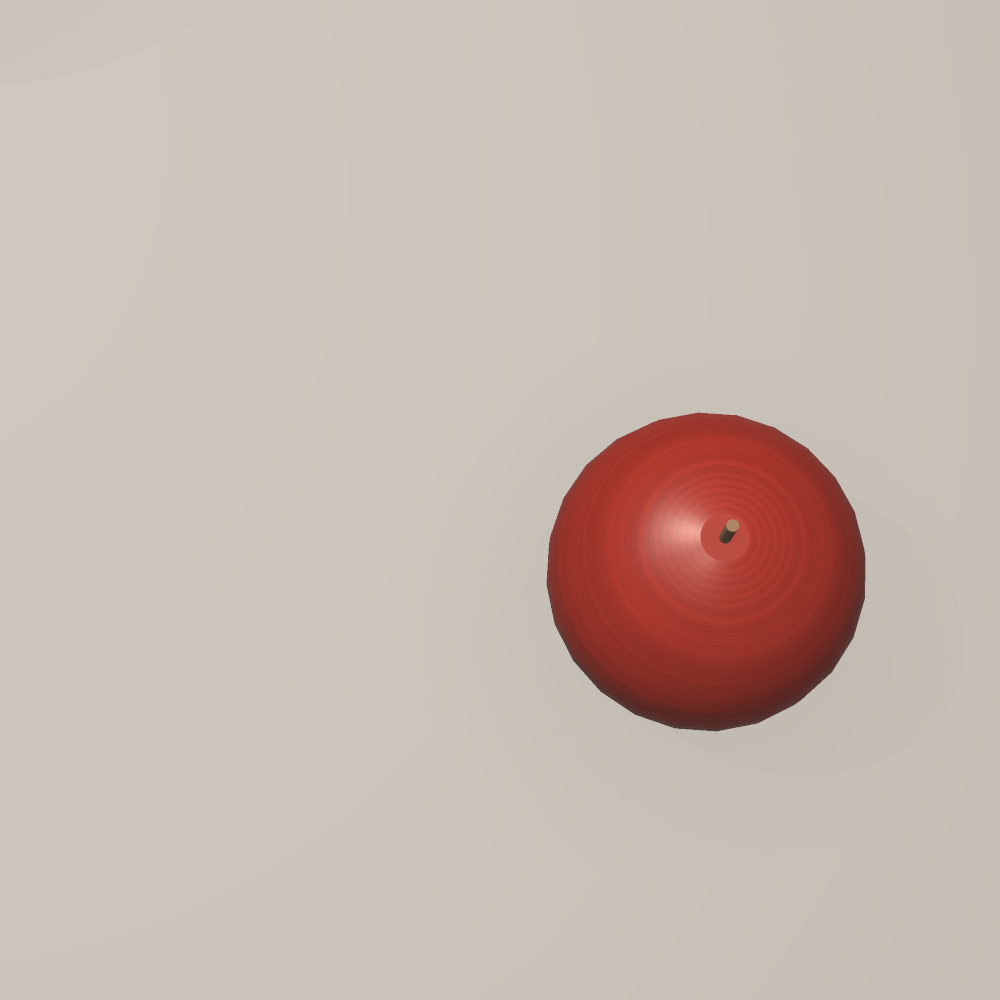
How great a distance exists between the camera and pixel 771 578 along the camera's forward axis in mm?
327

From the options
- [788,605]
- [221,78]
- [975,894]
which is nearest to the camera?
[788,605]

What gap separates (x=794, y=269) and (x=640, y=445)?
93mm

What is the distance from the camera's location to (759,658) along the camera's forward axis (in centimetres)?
32.9

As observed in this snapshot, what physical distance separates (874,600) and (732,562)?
0.078m

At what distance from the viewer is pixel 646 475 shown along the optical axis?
33.6cm

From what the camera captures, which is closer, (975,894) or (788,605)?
(788,605)

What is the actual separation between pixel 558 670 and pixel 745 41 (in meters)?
0.173

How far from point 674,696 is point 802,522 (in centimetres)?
4.4

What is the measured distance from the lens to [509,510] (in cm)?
39.5

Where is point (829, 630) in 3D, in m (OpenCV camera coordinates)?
(0.068, 0.027, 0.335)

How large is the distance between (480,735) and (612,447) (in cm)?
7.8

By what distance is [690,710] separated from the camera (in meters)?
0.339

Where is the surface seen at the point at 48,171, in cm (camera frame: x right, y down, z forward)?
(-11.5, -8.4, 41.6)

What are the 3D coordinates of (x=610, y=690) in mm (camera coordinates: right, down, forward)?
(24, 41, 347)

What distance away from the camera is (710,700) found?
336mm

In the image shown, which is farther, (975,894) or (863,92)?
(863,92)

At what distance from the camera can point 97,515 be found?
0.393m

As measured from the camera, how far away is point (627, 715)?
0.382m

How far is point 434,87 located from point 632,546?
15.5 centimetres

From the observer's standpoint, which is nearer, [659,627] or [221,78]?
[659,627]

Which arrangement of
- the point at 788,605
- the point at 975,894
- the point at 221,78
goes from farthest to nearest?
the point at 221,78, the point at 975,894, the point at 788,605

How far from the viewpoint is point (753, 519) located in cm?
32.9
